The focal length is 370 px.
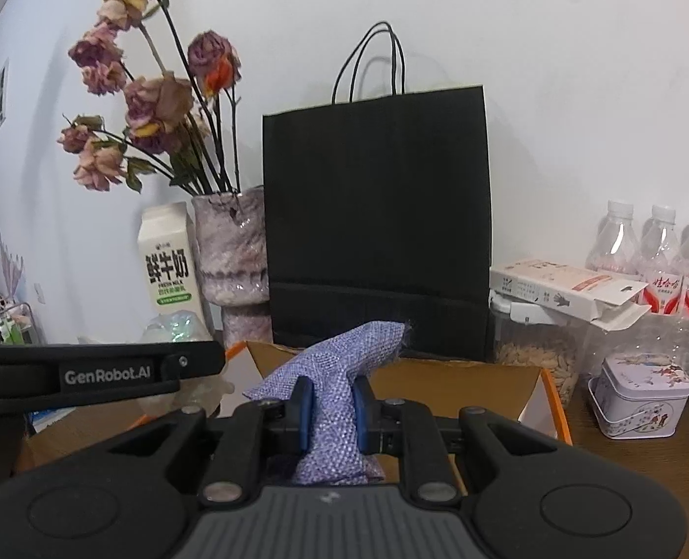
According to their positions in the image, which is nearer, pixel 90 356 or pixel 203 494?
pixel 203 494

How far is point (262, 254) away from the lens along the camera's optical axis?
45.3 centimetres

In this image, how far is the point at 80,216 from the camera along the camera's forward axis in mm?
821

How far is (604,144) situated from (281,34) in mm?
467

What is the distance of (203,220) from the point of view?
439mm

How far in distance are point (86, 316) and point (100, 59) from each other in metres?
0.929

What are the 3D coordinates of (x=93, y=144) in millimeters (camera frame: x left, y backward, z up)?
(322, -368, 182)

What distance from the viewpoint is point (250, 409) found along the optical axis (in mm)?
91

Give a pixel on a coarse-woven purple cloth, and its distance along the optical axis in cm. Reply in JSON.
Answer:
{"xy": [335, 386], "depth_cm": 11.6}

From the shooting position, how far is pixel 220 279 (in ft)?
1.487

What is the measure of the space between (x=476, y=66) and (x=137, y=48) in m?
0.688

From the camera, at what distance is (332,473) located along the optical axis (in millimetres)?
91

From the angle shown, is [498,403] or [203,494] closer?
[203,494]

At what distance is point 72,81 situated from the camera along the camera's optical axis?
0.708 metres

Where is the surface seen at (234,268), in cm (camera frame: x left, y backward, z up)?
(13.8, -44.4, 1.4)

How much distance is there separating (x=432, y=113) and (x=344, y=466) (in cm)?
30.7

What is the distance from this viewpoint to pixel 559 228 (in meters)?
0.384

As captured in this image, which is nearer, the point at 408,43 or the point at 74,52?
the point at 74,52
